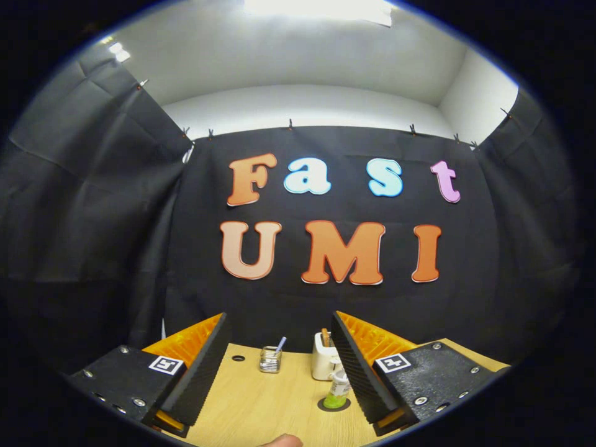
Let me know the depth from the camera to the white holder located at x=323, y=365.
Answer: Estimated at 0.454 m.
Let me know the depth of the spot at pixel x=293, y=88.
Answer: Estimated at 1.571 m.
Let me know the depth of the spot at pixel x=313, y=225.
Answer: Estimated at 0.860 m.
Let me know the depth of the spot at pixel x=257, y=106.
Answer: Estimated at 1.508 m.
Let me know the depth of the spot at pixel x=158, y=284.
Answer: Estimated at 0.772 m.
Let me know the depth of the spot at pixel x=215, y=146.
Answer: Estimated at 1.104 m.
